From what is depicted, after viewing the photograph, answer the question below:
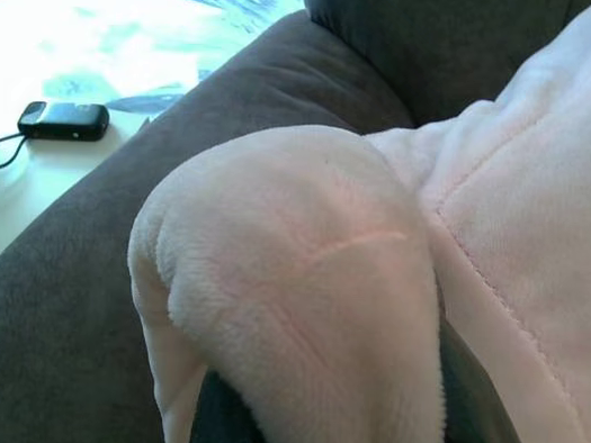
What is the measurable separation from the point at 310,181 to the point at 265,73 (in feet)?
1.399

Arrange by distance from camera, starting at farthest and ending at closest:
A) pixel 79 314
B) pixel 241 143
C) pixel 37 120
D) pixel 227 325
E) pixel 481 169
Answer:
pixel 37 120 > pixel 79 314 > pixel 481 169 > pixel 241 143 > pixel 227 325

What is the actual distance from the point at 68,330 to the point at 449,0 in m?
0.460

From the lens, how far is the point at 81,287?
253 mm

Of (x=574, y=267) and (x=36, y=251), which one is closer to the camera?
(x=574, y=267)

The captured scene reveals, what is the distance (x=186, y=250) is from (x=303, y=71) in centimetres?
44.7

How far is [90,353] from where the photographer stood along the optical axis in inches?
9.07

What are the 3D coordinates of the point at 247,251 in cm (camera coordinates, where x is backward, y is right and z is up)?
(-5.8, -0.6, -0.4)

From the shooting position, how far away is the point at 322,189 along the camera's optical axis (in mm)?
63

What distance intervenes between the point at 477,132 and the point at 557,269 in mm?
43

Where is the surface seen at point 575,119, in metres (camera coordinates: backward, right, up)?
(-0.101, 0.062, 0.023)

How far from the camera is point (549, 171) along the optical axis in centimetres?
9.5

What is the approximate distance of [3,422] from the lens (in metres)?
0.205

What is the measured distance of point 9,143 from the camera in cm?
67.8

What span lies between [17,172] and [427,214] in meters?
0.696

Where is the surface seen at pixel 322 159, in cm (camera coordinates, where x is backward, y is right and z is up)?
(-6.8, 0.4, 0.9)

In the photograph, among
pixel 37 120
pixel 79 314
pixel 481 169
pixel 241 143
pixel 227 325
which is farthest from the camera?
pixel 37 120

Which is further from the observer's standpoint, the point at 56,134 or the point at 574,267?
the point at 56,134

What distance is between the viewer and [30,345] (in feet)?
0.749

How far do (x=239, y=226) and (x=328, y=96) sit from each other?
42.2cm

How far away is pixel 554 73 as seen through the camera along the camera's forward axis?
0.127 meters

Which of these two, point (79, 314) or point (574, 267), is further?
point (79, 314)

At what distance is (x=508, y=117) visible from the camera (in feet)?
0.373
